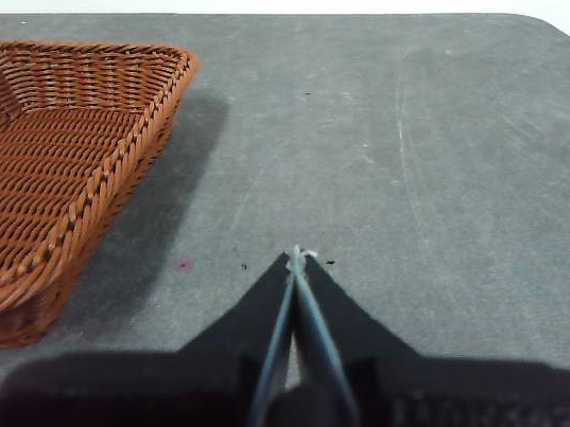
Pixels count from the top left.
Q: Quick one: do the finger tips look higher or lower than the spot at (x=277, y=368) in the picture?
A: Higher.
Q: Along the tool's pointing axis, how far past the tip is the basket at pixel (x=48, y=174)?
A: About 21.4 centimeters.
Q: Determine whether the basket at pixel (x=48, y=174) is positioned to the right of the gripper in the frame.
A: No.
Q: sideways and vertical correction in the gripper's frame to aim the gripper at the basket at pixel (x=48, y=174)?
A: Left by 18.0 centimeters and down by 5.4 centimeters.
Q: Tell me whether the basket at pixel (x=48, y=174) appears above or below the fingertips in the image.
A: Above.
